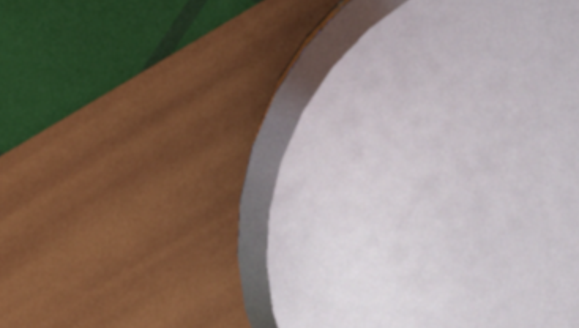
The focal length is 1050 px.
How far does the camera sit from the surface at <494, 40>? About 130 millimeters from the camera.
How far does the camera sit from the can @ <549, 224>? About 134 millimeters from the camera.
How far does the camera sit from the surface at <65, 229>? About 171 millimeters from the camera.
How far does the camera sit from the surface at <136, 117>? About 168 millimeters from the camera.
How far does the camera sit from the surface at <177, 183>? About 170 millimeters from the camera.
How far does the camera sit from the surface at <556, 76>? About 131 millimeters from the camera.
